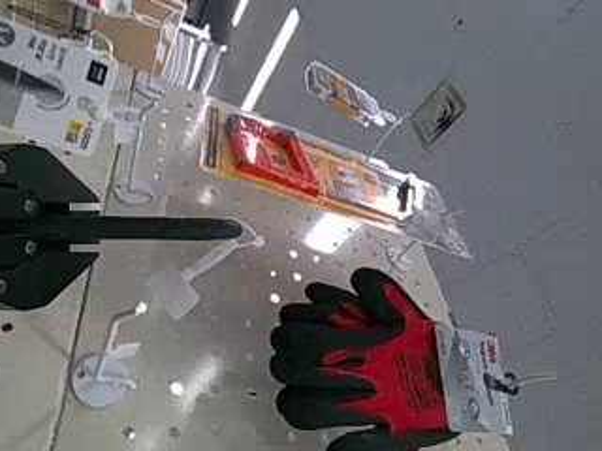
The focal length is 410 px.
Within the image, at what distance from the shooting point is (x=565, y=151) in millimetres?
1448

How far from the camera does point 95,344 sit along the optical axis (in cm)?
25.9

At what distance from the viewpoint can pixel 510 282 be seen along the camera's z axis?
1.44m

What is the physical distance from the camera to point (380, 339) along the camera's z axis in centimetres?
27.3

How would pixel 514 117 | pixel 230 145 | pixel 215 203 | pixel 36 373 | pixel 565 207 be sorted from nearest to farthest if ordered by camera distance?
1. pixel 36 373
2. pixel 230 145
3. pixel 215 203
4. pixel 565 207
5. pixel 514 117

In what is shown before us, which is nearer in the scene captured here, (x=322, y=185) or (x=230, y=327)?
(x=230, y=327)

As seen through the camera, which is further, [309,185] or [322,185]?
[322,185]

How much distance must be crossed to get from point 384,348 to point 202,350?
132 mm

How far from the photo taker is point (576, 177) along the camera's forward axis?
4.565 feet

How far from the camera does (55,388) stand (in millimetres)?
231

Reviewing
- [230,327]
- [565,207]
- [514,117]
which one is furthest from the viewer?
[514,117]

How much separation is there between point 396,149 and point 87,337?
6.338 ft

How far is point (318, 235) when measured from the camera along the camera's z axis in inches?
18.23

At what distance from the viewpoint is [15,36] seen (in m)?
0.26

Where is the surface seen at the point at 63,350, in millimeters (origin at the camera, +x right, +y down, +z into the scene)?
(-152, 80, 245)

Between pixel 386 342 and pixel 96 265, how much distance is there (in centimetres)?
21.7

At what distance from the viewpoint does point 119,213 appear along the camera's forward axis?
0.34 meters

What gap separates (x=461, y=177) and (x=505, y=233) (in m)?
0.32

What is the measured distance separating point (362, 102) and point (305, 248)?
0.22 m

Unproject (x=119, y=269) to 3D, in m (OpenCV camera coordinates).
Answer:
(-0.140, 0.034, 0.303)

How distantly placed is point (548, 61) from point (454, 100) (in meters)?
0.38

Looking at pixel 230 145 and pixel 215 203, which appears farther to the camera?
pixel 215 203

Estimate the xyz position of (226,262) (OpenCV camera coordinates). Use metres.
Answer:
(-0.068, 0.033, 0.366)
